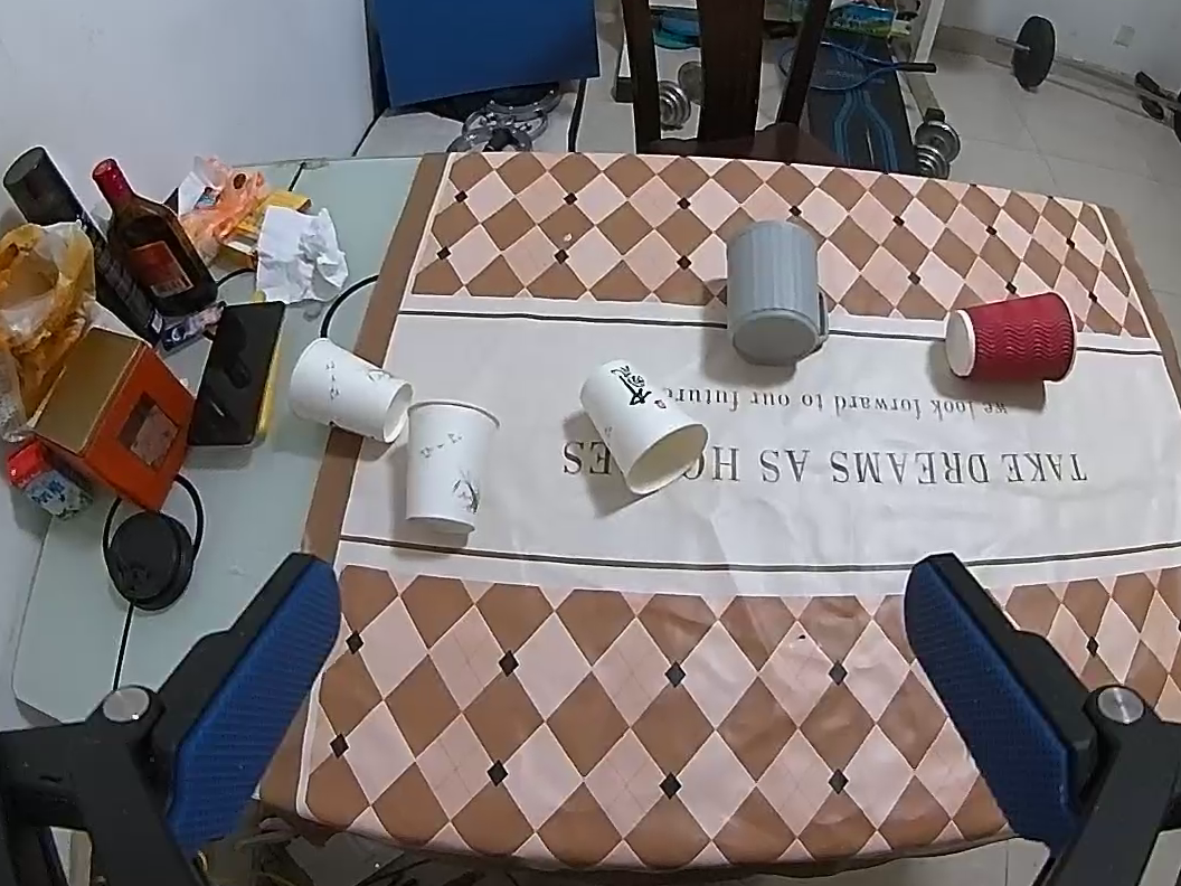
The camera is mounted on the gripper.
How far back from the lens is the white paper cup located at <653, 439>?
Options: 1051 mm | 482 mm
482 mm

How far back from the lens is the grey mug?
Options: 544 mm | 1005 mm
544 mm

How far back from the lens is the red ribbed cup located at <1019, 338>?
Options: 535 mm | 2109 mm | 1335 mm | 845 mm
535 mm

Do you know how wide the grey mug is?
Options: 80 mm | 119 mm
80 mm

